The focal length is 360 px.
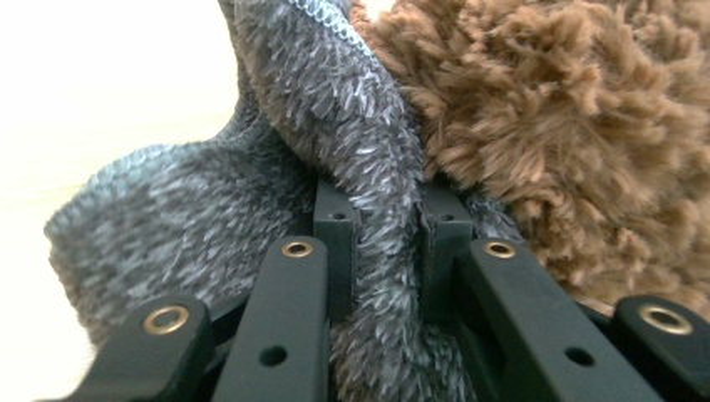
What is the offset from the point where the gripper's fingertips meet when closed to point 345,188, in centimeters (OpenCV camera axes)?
(-0.7, 0.1, -1.4)

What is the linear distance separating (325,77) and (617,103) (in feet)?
0.224

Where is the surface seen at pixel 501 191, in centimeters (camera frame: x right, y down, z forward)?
(3.7, -0.2, 9.2)

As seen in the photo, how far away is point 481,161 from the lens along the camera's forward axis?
3.60 inches

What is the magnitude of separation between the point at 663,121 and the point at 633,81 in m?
0.012

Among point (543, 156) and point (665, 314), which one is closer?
point (665, 314)

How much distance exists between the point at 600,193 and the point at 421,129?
4.7 centimetres

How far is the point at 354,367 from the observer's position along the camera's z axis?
8.5cm

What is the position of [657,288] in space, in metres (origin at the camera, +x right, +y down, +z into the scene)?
(0.080, 0.023, 0.096)

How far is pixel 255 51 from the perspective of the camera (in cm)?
9.4

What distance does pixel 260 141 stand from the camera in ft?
0.400

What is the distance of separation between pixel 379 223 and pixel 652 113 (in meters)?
0.066

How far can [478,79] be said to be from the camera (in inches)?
3.50

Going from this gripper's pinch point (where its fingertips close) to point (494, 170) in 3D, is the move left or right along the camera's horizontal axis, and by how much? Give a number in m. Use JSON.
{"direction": "right", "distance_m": 0.030}

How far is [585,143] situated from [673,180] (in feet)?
0.078

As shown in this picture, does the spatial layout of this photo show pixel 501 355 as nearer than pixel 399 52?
Yes

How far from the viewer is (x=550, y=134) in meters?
0.087

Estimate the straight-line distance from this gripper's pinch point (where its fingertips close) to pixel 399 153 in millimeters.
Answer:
17

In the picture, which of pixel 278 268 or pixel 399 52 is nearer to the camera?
pixel 278 268

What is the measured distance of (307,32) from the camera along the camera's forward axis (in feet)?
0.304

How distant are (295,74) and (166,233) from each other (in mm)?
54

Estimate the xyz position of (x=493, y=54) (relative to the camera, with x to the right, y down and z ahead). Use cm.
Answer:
(3.3, -3.5, 8.7)

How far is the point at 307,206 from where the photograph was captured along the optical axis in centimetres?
11.2

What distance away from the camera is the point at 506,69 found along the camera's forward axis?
0.279 feet

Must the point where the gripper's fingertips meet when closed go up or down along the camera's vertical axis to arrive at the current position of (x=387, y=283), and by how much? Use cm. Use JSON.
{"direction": "down", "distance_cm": 2.4}
